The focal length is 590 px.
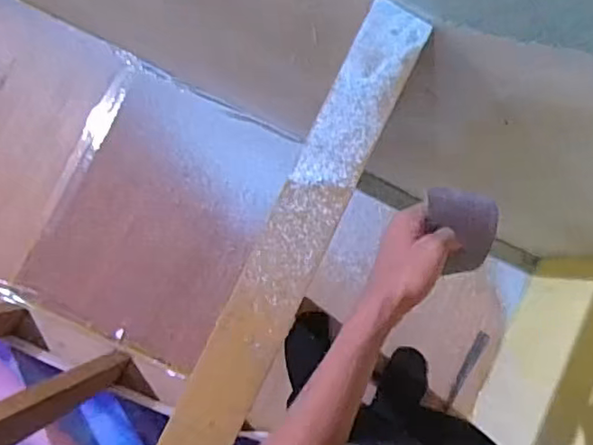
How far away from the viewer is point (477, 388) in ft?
4.646

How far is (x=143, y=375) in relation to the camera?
56.33 inches

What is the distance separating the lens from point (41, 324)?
1.428m

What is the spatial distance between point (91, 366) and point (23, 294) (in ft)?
1.120

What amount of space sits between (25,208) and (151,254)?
326 mm

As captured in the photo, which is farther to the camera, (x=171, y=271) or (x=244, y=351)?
(x=171, y=271)

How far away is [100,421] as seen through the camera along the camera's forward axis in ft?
4.525

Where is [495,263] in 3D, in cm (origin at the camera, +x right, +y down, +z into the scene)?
(49.1, 10.0, 142.5)

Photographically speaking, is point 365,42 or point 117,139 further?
point 117,139

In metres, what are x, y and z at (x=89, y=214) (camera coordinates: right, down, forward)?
(-0.502, -0.020, 1.483)

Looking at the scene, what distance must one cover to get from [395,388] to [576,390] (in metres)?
0.491

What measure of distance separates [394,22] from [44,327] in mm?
1187

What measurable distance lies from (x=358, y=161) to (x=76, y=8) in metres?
1.159

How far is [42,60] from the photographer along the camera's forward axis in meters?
1.539

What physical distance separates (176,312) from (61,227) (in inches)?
13.54

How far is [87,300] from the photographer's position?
147.5 centimetres

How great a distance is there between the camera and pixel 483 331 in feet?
4.676

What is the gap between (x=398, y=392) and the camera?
1.416 meters

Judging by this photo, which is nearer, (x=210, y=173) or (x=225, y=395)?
(x=225, y=395)

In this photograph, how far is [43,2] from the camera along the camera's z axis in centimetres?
147.9

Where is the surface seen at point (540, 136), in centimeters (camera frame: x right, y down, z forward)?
(56.2, -19.7, 132.3)
